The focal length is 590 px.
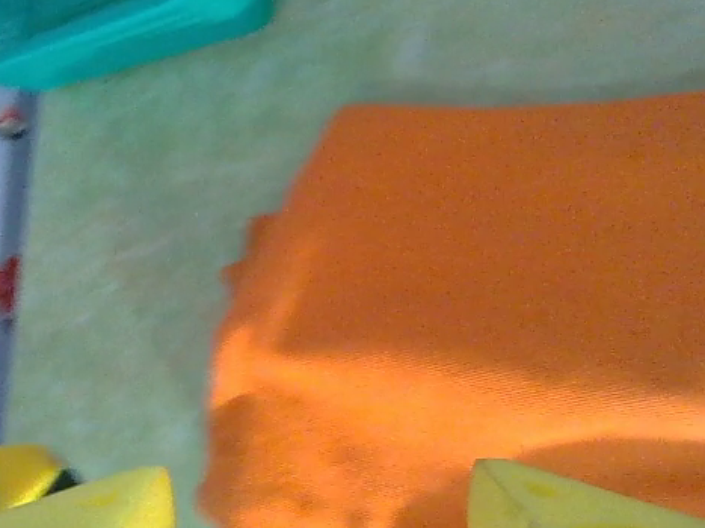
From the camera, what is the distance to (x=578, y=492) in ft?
0.261

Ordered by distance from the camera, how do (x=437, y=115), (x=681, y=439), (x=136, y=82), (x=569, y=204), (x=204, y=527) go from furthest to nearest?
(x=136, y=82) → (x=204, y=527) → (x=437, y=115) → (x=569, y=204) → (x=681, y=439)

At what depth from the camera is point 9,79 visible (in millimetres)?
476

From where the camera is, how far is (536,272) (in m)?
0.263

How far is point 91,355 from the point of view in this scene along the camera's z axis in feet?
1.571

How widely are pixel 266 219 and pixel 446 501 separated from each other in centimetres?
20.1

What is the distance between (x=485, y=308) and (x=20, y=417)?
1.530ft

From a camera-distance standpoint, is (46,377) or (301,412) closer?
(301,412)

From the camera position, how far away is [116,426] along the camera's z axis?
0.454 meters

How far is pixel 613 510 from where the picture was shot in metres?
0.075

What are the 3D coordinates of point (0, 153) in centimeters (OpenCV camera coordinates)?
(-37.6, -11.9, 60.0)

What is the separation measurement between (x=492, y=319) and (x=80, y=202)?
0.399m

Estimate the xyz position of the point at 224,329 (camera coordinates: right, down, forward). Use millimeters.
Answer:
(-67, 34, 303)

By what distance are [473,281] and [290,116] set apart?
0.636ft

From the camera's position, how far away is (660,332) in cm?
23.2

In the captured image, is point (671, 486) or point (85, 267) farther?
point (85, 267)

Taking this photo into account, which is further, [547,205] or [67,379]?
[67,379]

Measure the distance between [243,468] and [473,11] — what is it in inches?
11.02

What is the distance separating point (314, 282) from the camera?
0.948 ft

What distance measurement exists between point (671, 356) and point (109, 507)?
215 mm

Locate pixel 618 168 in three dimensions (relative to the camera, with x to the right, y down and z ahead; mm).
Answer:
(117, -42, 267)

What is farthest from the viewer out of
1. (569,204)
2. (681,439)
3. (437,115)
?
(437,115)

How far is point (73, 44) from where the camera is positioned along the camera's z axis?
39.0cm
